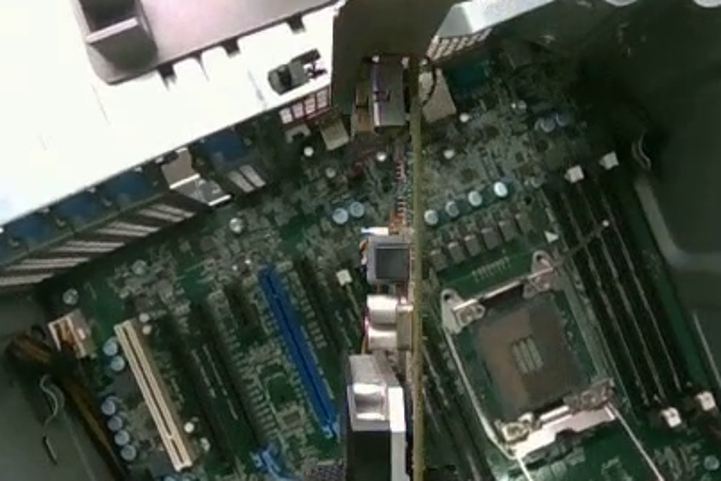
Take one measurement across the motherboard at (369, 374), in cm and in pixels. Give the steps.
True size: about 32.1 cm
Opposite edges: (121, 462), (664, 270)
Size in the image = sqrt((664 - 121)^2 + (462 - 270)^2) = 576 px
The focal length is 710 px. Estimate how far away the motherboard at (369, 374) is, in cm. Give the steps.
Distance = focal length * true size / size in the image = 710 * 32.1 / 576 = 39.6 cm
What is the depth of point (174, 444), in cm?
38.0
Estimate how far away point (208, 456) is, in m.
0.391
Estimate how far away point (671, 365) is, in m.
0.394
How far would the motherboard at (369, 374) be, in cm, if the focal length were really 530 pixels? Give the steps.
Distance = focal length * true size / size in the image = 530 * 32.1 / 576 = 29.5 cm
